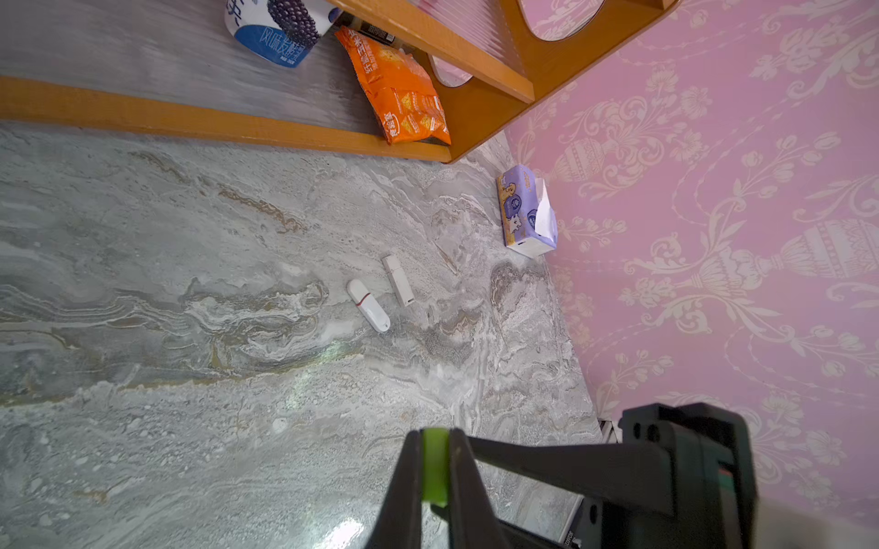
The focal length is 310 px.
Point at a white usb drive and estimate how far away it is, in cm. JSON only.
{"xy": [392, 264], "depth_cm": 34.0}
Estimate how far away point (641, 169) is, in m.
0.589
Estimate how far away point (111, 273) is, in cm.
18.8
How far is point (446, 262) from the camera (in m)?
0.419
